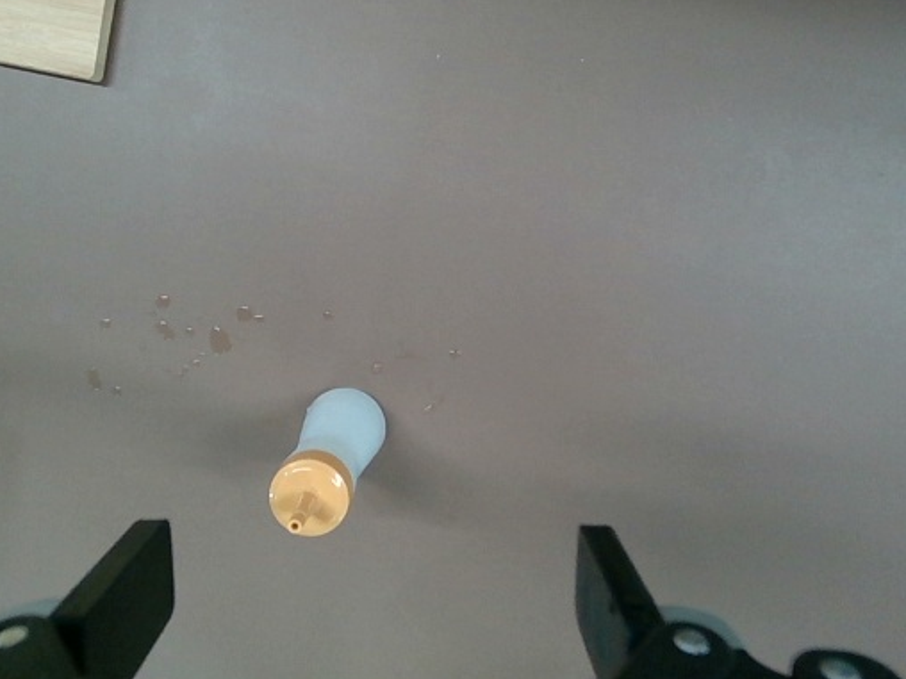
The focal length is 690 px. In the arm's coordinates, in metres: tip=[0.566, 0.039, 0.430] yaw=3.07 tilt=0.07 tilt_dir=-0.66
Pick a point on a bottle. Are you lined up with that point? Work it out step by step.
Bottle: pixel (343, 428)
Going straight down, the gripper lands at: (438, 318)
Error right in the image ≈ -0.071 m
Error up in the image ≈ -0.076 m
Image right, in the arm's axes = (cos(yaw), sin(yaw)) = (cos(3.07), sin(3.07)) = (-0.997, 0.072)
Image up, in the arm's axes = (-sin(yaw), cos(yaw)) = (-0.072, -0.997)
Move = error right × image right + error up × image up = -0.071 × (-0.997, 0.072) + (-0.076) × (-0.072, -0.997) = (0.076, 0.071) m
New position = tip + move = (0.566, 0.039) + (0.076, 0.071) = (0.642, 0.110) m
Distance to move = √(0.076² + 0.071²) = 0.104 m
Lined up (within 0.02 m)? 0.104 ≥ 0.02, so no
